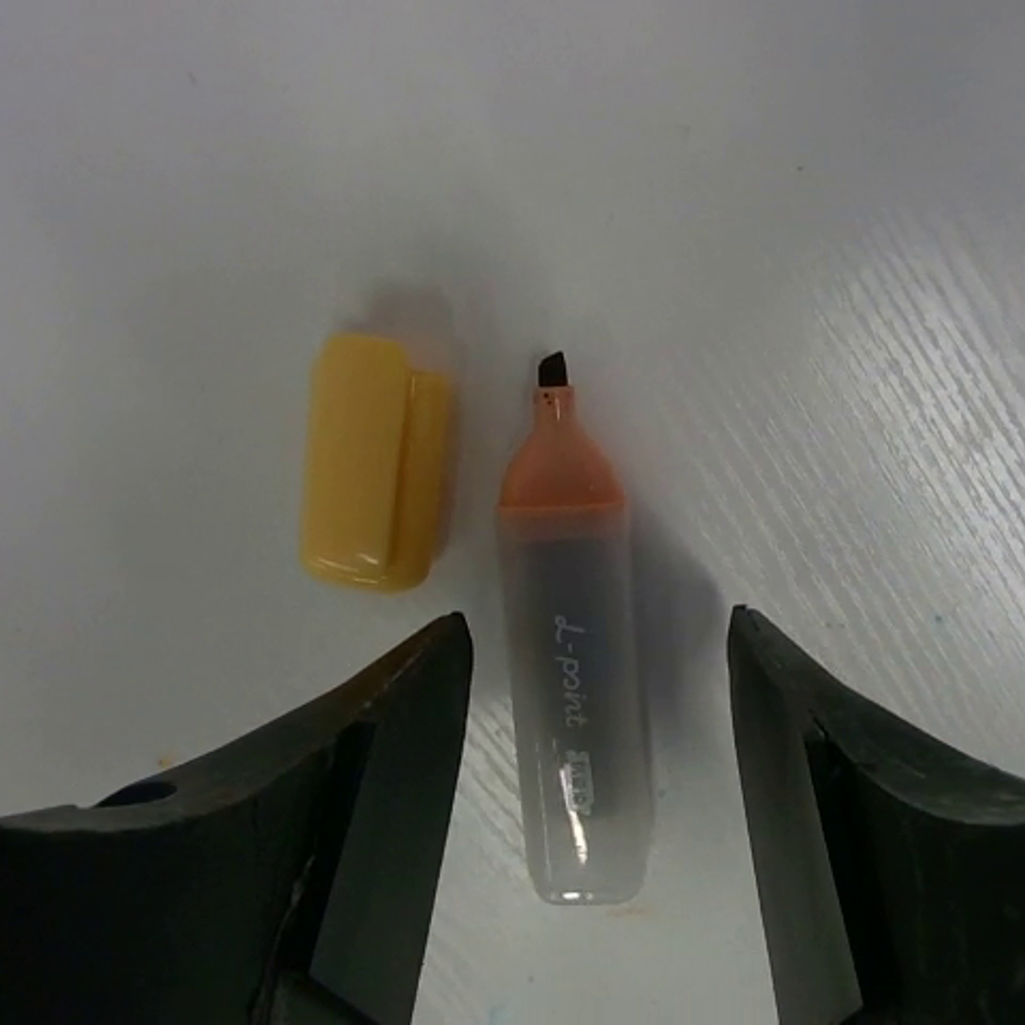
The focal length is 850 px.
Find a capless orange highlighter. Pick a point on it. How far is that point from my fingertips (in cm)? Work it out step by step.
Where the fingertips would meet: at (598, 628), depth ≈ 14.9 cm
Capless orange highlighter: at (564, 707), depth ≈ 15.1 cm
Ahead = object depth - fingertip depth = 15.1 - 14.9 = 0.2 cm
Right of the fingertips ≈ -0.6 cm
Down from the fingertips ≈ 1.5 cm
Distance = √(ahead² + right² + down²) = √(0.2² + (-0.6)² + 1.5²) = 1.6 cm
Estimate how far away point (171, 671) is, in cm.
16.8
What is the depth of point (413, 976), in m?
0.11
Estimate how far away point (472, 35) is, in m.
0.14
